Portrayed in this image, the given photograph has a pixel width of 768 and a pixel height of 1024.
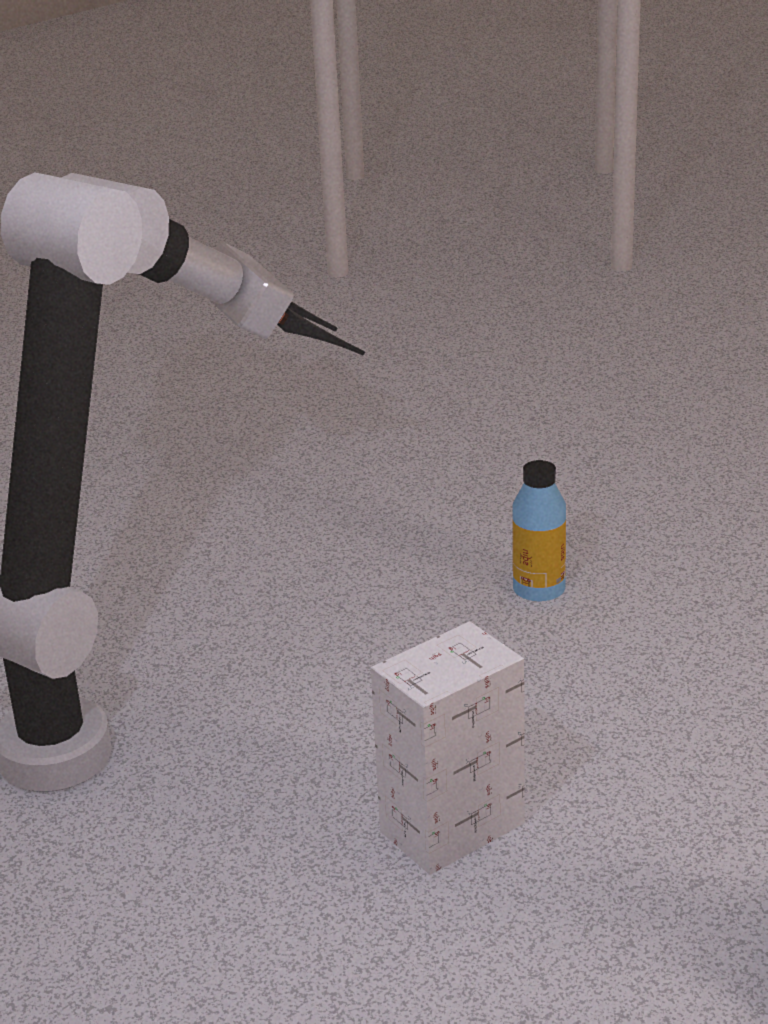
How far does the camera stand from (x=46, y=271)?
1295mm

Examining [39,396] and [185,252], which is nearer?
[39,396]

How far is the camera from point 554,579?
1623 millimetres

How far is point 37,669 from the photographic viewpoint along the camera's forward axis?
1.355 metres

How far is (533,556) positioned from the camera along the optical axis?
1.608 meters

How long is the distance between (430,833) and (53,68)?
7.629 feet

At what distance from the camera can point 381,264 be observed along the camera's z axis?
2359mm

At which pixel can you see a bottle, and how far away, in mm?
(539,534), 1595 mm

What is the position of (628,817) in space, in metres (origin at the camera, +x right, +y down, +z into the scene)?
(0.192, 0.240, 1.363)

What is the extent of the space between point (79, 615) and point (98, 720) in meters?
0.115

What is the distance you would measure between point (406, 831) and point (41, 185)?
0.560 meters

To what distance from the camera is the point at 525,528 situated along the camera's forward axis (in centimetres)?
159.7

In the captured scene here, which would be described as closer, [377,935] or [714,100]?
[377,935]

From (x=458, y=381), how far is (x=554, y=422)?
0.153 m

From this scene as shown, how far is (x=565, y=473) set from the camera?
1.840 m

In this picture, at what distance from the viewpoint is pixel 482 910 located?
4.204ft

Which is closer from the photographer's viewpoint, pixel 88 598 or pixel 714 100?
pixel 88 598

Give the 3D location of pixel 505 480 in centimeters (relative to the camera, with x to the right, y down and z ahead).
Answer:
(12.8, -3.3, 183.3)
